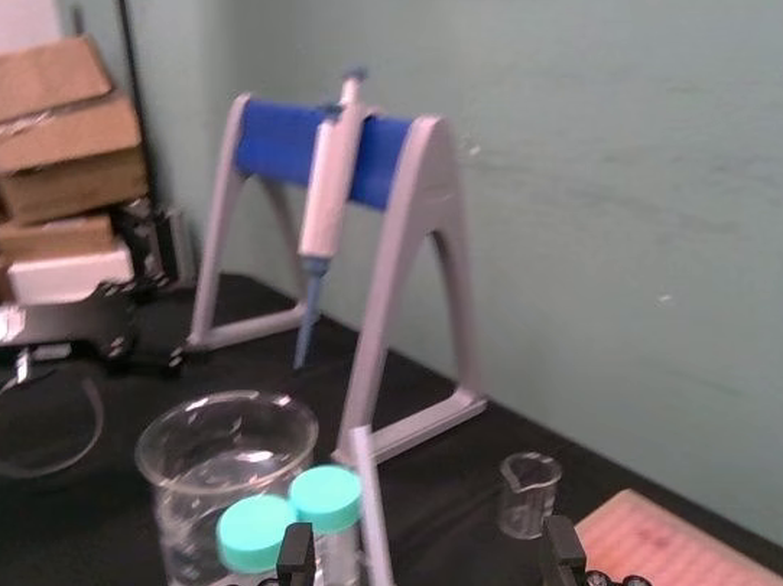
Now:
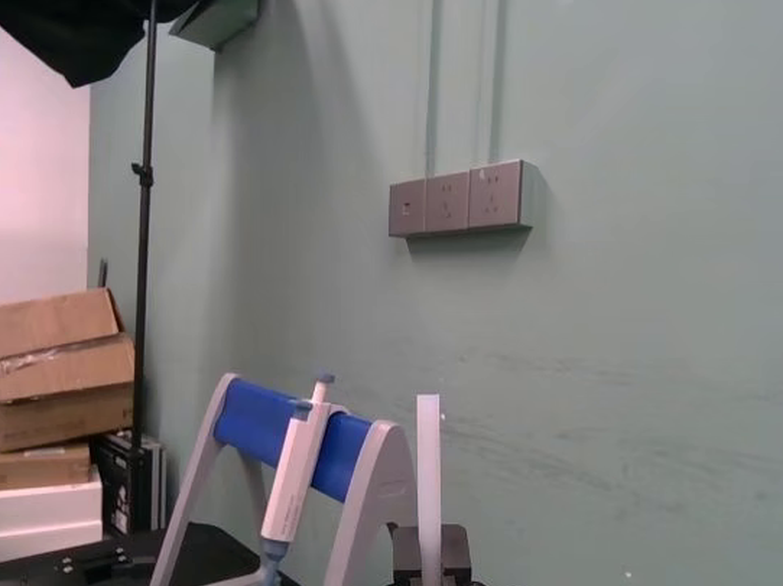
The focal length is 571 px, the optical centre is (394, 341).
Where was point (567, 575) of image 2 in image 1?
[600, 303]
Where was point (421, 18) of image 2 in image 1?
out of view
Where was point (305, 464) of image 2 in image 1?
[342, 170]
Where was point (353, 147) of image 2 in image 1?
out of view
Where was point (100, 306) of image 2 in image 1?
[84, 59]
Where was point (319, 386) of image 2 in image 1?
[351, 83]
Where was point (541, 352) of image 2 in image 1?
[591, 62]
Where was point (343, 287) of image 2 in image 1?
[356, 6]
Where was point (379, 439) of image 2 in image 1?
[422, 136]
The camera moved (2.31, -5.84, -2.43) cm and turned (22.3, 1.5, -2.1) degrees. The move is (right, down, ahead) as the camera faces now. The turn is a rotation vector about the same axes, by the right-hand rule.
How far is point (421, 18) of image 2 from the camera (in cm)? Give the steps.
Match in image 1: out of view, so can't triangulate
Depth by eye ≈ 93.7 cm
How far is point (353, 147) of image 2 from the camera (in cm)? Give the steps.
Match in image 1: out of view, so can't triangulate
Depth by eye ≈ 106.9 cm
